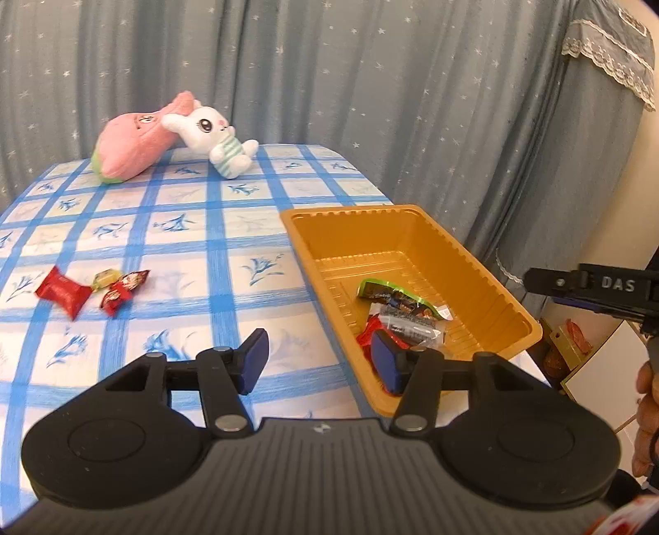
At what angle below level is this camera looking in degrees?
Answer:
39 deg
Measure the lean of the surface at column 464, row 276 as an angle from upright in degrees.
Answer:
16 deg
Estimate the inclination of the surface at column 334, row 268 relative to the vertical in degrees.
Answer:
89 deg
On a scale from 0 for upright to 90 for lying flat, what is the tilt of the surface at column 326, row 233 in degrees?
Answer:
16 deg
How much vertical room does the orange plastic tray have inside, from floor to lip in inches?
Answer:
2.6 inches
